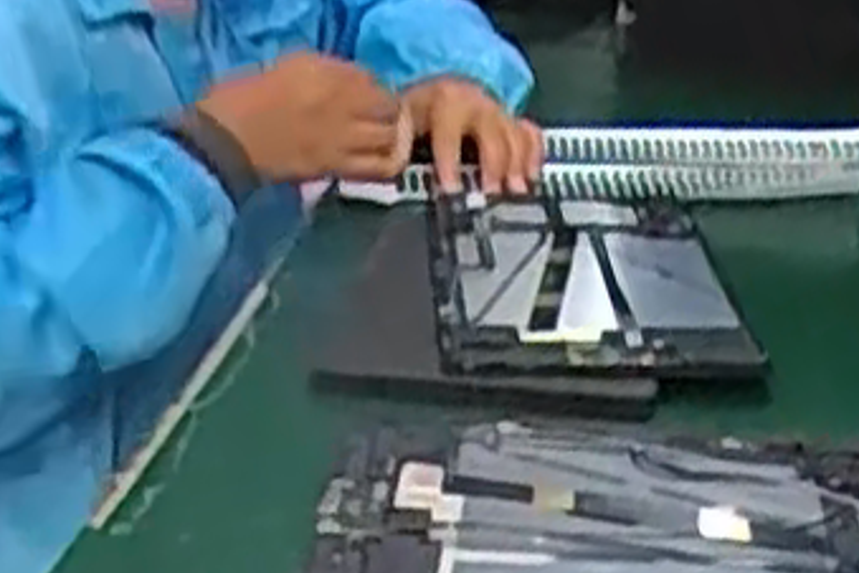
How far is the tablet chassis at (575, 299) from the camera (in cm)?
84.4
